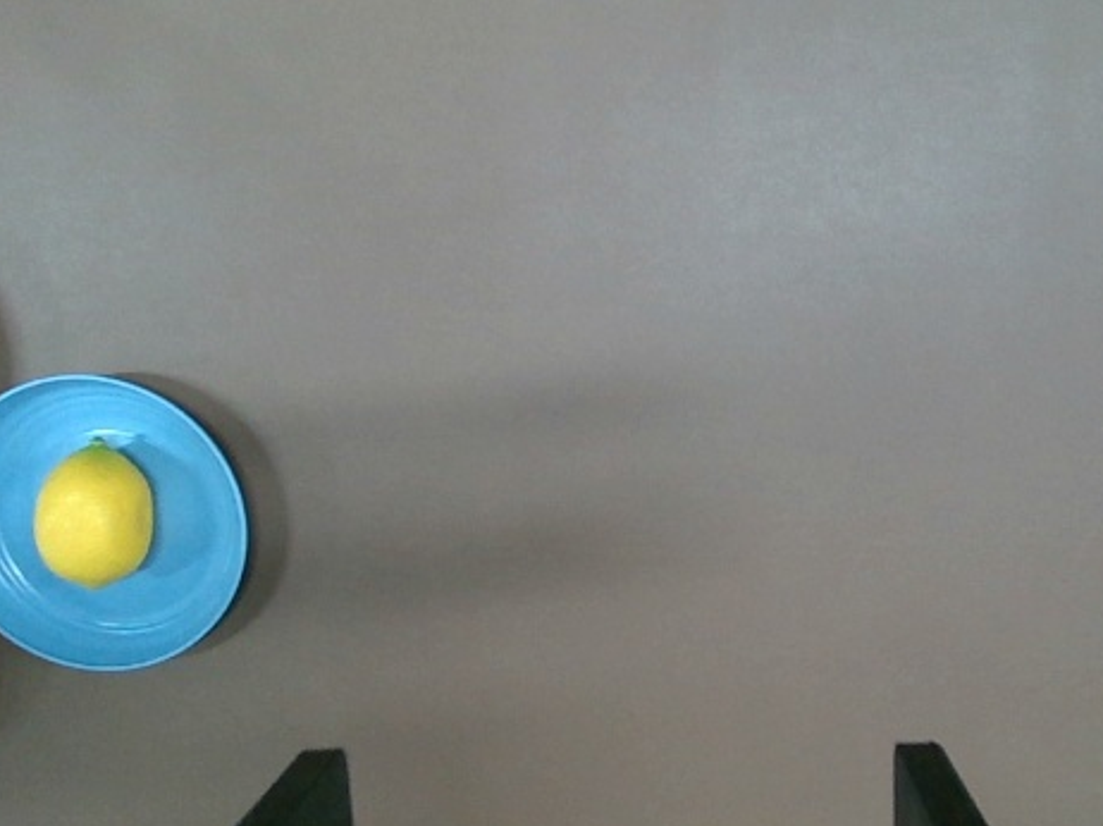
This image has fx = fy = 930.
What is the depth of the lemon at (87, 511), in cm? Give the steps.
True span ≈ 7.4 cm
Edge pixels: (51, 474), (140, 564)
Apparent span = √((140 − 51)² + (564 − 474)²) = 127 px
Distance = focal length × true span ÷ apparent span = 930 × 7.4 ÷ 127 = 54.2 cm
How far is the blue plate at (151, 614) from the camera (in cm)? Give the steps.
True span ≈ 19.5 cm
Edge pixels: (93, 378), (93, 669)
Apparent span = 669 − 378 = 291 px
Distance = focal length × true span ÷ apparent span = 930 × 19.5 ÷ 291 = 62.3 cm
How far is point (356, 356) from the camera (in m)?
0.599
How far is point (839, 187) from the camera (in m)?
0.583
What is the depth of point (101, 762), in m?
0.646
